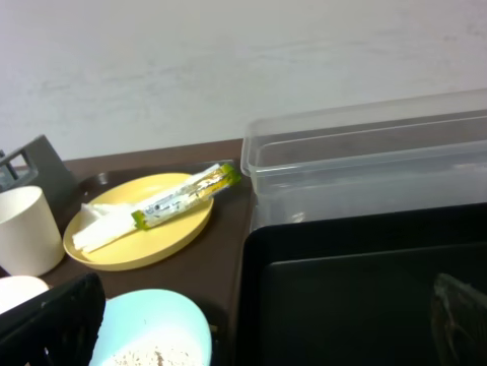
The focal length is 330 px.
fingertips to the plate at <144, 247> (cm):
31.8
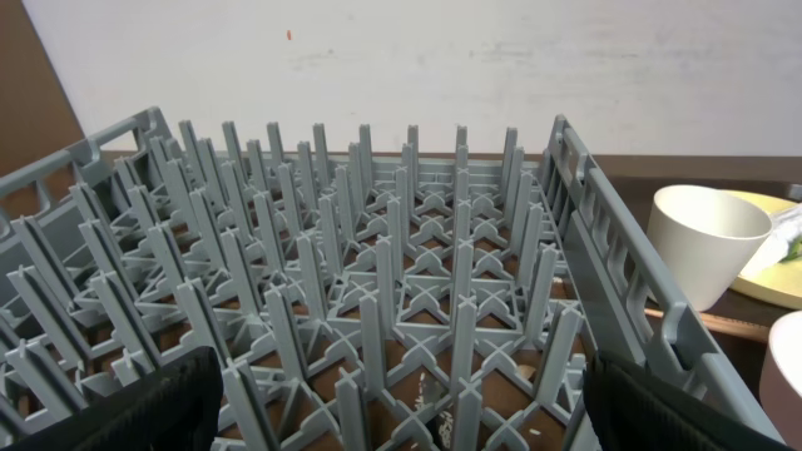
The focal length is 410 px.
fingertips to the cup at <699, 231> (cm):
27.4
